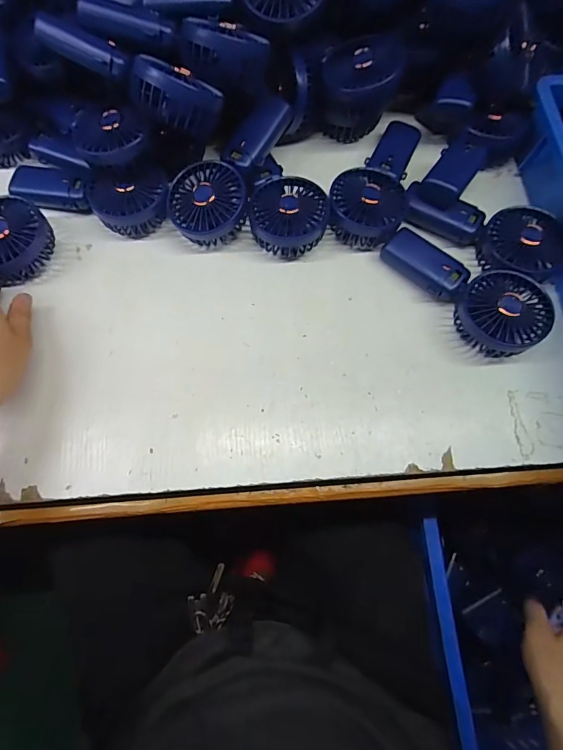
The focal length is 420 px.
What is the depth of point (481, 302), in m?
0.42
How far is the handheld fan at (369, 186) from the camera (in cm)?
48.5
